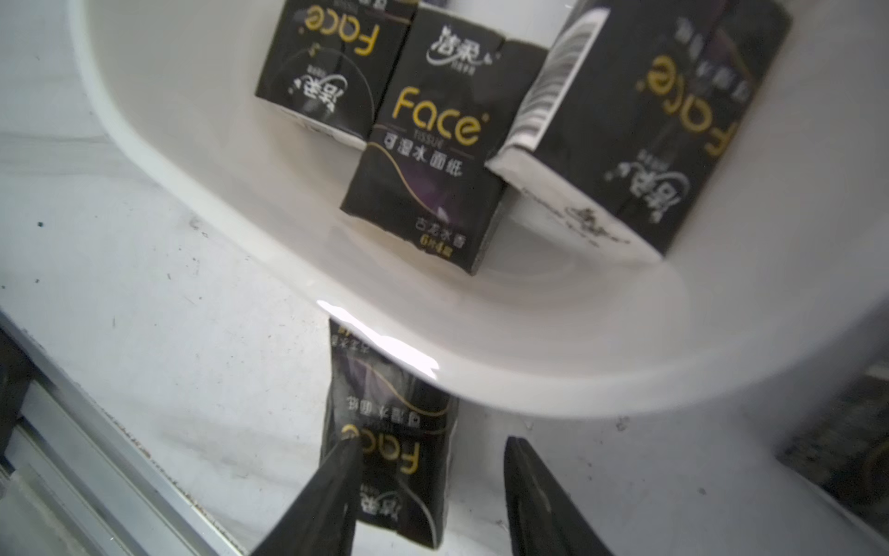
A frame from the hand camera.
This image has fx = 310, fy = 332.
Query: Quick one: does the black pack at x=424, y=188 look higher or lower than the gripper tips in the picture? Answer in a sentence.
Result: The black pack at x=424, y=188 is higher in the picture.
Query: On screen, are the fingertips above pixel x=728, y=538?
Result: Yes.
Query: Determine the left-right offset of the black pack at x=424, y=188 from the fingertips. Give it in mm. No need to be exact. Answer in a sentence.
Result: The arm's lateral step to align the jaws with the black pack at x=424, y=188 is 4 mm to the left.
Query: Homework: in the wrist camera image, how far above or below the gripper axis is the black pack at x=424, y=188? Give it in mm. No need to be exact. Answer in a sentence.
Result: According to the wrist camera, the black pack at x=424, y=188 sits relative to the claw's center line at 69 mm up.
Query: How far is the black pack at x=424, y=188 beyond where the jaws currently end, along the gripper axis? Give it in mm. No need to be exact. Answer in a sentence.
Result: In the pointing direction, the distance still to close between the jaws and the black pack at x=424, y=188 is 31 mm.
